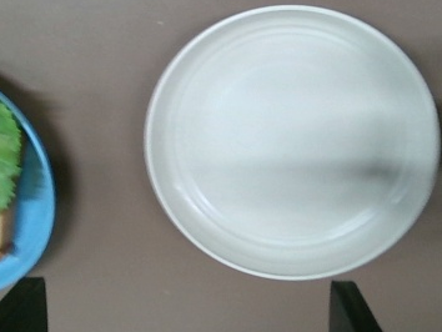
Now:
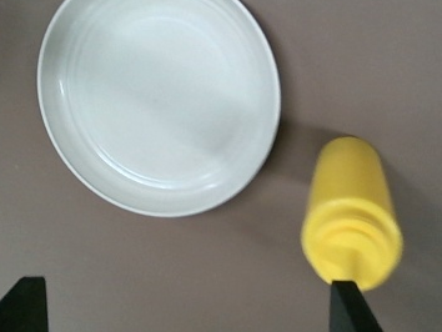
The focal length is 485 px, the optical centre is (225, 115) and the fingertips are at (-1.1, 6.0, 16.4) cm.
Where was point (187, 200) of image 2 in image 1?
[369, 238]
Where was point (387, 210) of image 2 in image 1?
out of view
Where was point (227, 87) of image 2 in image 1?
[356, 103]
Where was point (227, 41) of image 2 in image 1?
[334, 58]
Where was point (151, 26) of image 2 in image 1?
[245, 83]
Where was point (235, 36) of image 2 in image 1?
[341, 50]
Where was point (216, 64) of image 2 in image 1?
[332, 86]
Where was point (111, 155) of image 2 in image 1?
[265, 232]
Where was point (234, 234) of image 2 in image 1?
[426, 246]
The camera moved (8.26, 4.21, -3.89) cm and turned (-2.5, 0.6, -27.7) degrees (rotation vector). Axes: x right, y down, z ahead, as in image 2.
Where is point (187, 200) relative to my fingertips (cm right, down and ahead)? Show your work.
Same point in image 1: (369, 238)
Lens distortion: small
Without the rotation = (369, 238) rotated by (2.5, -0.6, 27.7) degrees = (294, 267)
Parallax in x = 294 - 187 = 107 px
Pixels from centre = 294 - 225 = 69 px
Depth = (focal length * move right - pixels from centre * move ahead) / parallax = (485 * 8.26 - 69 * (-3.89)) / 107 = (4006.1 - (-268.41)) / 107 = 4274.51 / 107 = 39.9 cm
Right of the camera = (x - centre x) * depth / focal length = (187 - 225) * 39.9 / 485 = -3.1 cm
Down from the camera = (y - centre y) * depth / focal length = (200 - 115) * 39.9 / 485 = 7.0 cm
Offset = (right, down, depth) - fingertips = (-3.1, 7.0, 39.9) - (-1.1, 6.0, 16.4) = (-2.0, 1.0, 23.5) cm
If I closed now, would that point be between the fingertips? no
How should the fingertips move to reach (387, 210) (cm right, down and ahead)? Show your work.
Same point in image 1: out of view, so can't triangulate
Estimated depth ≈ 24.5 cm
Right of the camera = (x - centre x) * depth / focal length = (387 - 225) * 24.5 / 485 = 8.2 cm
Down from the camera = (y - centre y) * depth / focal length = (210 - 115) * 24.5 / 485 = 4.8 cm
Offset = (right, down, depth) - fingertips = (8.2, 4.8, 24.5) - (-1.1, 6.0, 16.4) = (9.3, -1.2, 8.1) cm
If I closed now, would that point be between the fingertips? no
